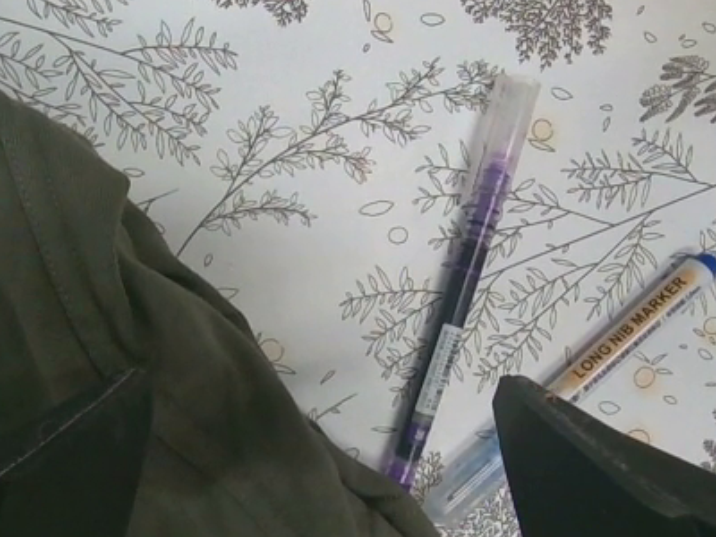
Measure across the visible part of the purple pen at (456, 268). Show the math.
Physical span ≈ 13.5 cm
Edge pixels: (391, 476), (517, 77)
Span in the image = √((517 - 391)² + (476 - 77)²) = 418 px
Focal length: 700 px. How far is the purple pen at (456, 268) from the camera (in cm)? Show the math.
Depth = focal length × physical span / span in the image = 700 × 13.5 / 418 = 22.6 cm
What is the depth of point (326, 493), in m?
0.19
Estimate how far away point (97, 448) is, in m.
0.12
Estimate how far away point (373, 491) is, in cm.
21.7
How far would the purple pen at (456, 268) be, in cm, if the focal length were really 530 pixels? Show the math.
Depth = focal length × physical span / span in the image = 530 × 13.5 / 418 = 17.1 cm
